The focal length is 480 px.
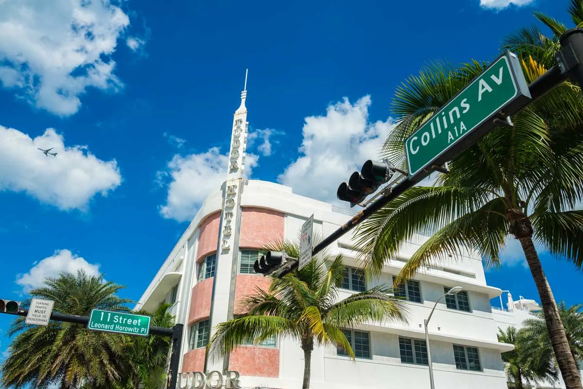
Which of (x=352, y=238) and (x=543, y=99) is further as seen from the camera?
(x=352, y=238)

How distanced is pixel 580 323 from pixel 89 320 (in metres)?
38.7

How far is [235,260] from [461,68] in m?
17.3

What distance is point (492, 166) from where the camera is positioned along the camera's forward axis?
10.3 meters

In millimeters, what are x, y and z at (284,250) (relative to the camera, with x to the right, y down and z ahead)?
(-232, 1987, 16859)

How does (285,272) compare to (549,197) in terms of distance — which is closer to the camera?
(285,272)

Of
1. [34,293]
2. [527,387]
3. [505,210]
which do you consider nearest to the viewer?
[505,210]

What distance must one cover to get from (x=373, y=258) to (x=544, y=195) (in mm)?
4177

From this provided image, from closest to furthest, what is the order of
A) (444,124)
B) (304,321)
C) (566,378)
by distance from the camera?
(444,124), (566,378), (304,321)

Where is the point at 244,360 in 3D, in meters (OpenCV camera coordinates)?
(-2.23, 7.82, 22.44)

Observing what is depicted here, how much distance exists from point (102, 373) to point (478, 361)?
2209cm

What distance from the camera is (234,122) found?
99.4ft

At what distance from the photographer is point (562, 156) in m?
10.1

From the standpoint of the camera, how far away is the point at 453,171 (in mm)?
11047

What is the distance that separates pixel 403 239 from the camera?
1138cm

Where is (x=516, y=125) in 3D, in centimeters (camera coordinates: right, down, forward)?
(447, -137, 947)

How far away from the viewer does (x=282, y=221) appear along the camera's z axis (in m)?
27.1

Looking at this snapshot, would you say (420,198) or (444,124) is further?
(420,198)

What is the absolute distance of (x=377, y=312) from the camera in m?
16.3

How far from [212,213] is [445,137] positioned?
23.7 m

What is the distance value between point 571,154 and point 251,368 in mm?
17124

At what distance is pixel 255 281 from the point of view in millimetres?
24953

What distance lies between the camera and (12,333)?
25406 mm
